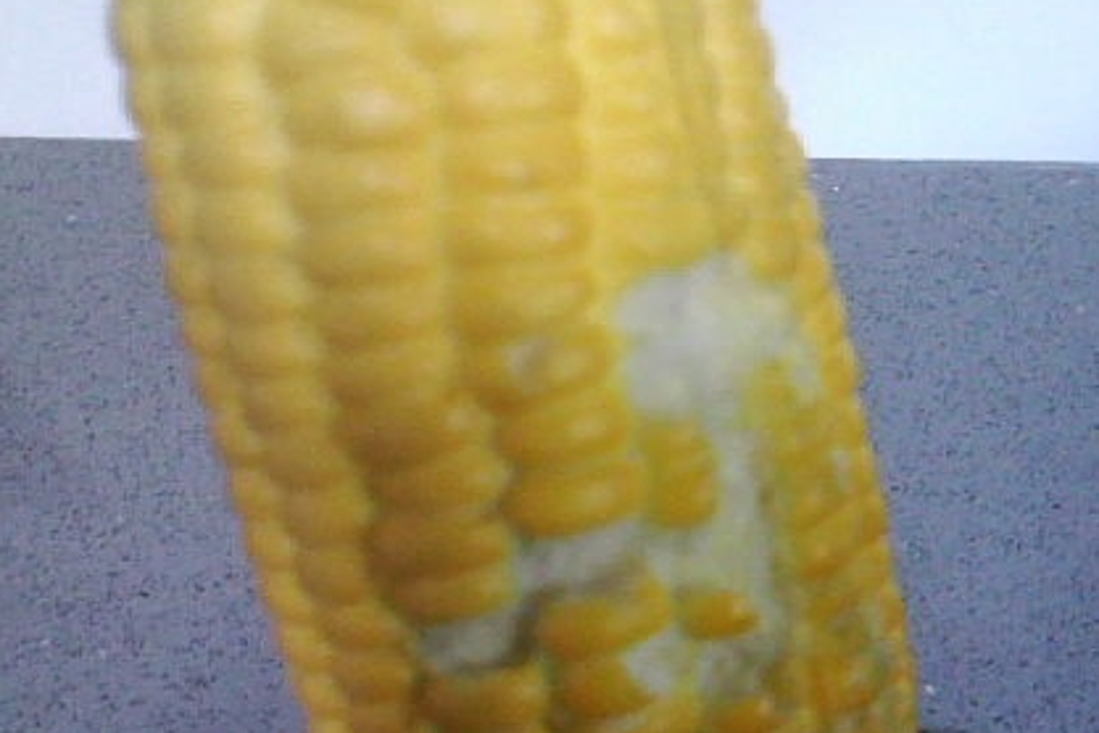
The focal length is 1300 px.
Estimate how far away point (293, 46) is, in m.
0.07
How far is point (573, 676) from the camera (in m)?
0.08
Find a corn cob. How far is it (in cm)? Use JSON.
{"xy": [488, 220], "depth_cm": 7.4}
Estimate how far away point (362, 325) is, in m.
0.07
